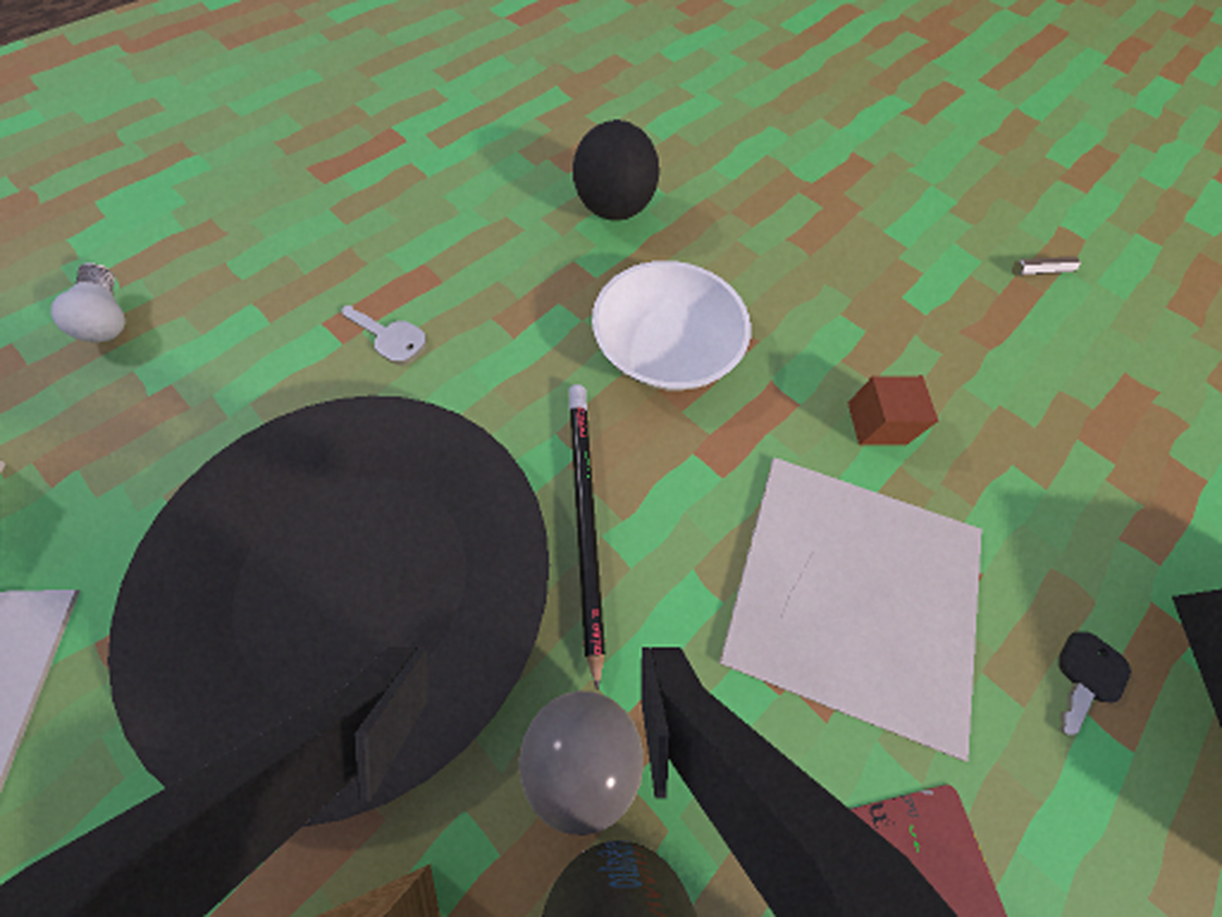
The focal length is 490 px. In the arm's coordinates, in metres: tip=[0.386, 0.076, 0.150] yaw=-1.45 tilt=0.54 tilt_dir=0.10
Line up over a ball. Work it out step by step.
Ball: pixel (581, 762)
Spot straight below the gripper: (557, 676)
Gap right in the picture ≈ 0.011 m
Gap up in the picture ≈ -0.025 m
Picture right, in the arm's axes = (cos(yaw), sin(yaw)) = (cos(-1.45), sin(-1.45)) = (0.121, -0.993)
Picture up, in the arm's axes = (-sin(yaw), cos(yaw)) = (0.993, 0.121)
Move = gap right × picture right + gap up × picture up = 0.011 × (0.121, -0.993) + (-0.025) × (0.993, 0.121) = (-0.023, -0.014) m
Target = tip + move = (0.386, 0.076) + (-0.023, -0.014) = (0.363, 0.062) m
Distance to move = √((-0.023)² + (-0.014)²) = 0.027 m
Lined up before the move (within 0.02 m)? 0.027 ≥ 0.02, so no
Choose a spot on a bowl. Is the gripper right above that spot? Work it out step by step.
Bowl: pixel (671, 325)
Spot straight below the gripper: (557, 676)
Gap right in the picture ≈ 0.056 m
Gap up in the picture ≈ 0.178 m
Picture right, in the arm's axes = (cos(yaw), sin(yaw)) = (cos(-1.45), sin(-1.45)) = (0.121, -0.993)
Picture up, in the arm's axes = (-sin(yaw), cos(yaw)) = (0.993, 0.121)
Move = gap right × picture right + gap up × picture up = 0.056 × (0.121, -0.993) + 0.178 × (0.993, 0.121) = (0.184, -0.034) m
Target = tip + move = (0.386, 0.076) + (0.184, -0.034) = (0.570, 0.042) m
Distance to move = √(0.184² + (-0.034)²) = 0.187 m
Lined up (within 0.02 m)? 0.187 ≥ 0.02, so no
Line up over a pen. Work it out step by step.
Pen: pixel (585, 536)
Spot straight below the gripper: (557, 676)
Gap right in the picture ≈ 0.010 m
Gap up in the picture ≈ 0.057 m
Picture right, in the arm's axes = (cos(yaw), sin(yaw)) = (cos(-1.45), sin(-1.45)) = (0.121, -0.993)
Picture up, in the arm's axes = (-sin(yaw), cos(yaw)) = (0.993, 0.121)
Move = gap right × picture right + gap up × picture up = 0.010 × (0.121, -0.993) + 0.057 × (0.993, 0.121) = (0.058, -0.003) m
Target = tip + move = (0.386, 0.076) + (0.058, -0.003) = (0.444, 0.073) m
Distance to move = √(0.058² + (-0.003)²) = 0.058 m
Lined up before the move (within 0.02 m)? 0.058 ≥ 0.02, so no
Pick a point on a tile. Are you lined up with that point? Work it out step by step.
Tile: pixel (860, 607)
Spot straight below the gripper: (557, 676)
Gap right in the picture ≈ 0.129 m
Gap up in the picture ≈ 0.028 m
Picture right, in the arm's axes = (cos(yaw), sin(yaw)) = (cos(-1.45), sin(-1.45)) = (0.121, -0.993)
Picture up, in the arm's axes = (-sin(yaw), cos(yaw)) = (0.993, 0.121)
Move = gap right × picture right + gap up × picture up = 0.129 × (0.121, -0.993) + 0.028 × (0.993, 0.121) = (0.043, -0.125) m
Target = tip + move = (0.386, 0.076) + (0.043, -0.125) = (0.429, -0.049) m
Distance to move = √(0.043² + (-0.125)²) = 0.132 m
Lined up (within 0.02 m)? 0.132 ≥ 0.02, so no
